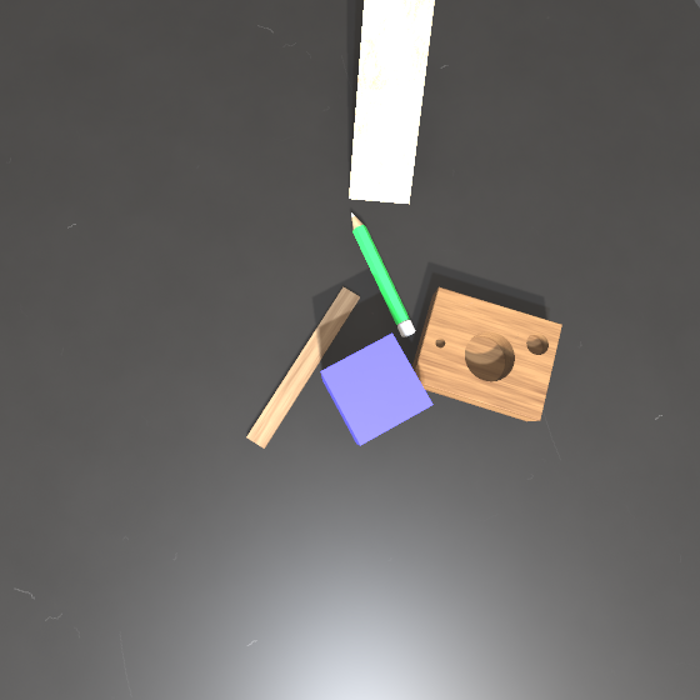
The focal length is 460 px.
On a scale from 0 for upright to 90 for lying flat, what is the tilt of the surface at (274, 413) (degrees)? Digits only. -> 90
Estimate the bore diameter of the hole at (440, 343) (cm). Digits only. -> 0.7
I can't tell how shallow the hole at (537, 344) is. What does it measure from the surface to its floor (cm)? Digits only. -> 0.9
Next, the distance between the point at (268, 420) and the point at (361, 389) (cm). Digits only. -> 7.6
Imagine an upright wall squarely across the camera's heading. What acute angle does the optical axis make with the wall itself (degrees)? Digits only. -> 11
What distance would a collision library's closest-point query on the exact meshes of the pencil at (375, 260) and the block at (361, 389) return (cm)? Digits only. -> 1.4
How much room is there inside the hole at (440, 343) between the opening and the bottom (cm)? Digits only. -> 0.5
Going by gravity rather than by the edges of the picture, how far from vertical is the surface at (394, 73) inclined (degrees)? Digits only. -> 57
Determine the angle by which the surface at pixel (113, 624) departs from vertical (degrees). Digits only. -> 90
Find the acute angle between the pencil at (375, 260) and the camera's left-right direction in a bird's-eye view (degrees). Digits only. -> 66
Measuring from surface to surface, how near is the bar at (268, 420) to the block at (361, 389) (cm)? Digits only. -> 0.9
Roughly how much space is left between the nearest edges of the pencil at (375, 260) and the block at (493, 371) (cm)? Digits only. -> 0.5
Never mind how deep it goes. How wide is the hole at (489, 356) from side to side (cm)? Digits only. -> 3.3
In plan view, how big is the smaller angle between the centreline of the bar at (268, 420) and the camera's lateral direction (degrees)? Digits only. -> 59
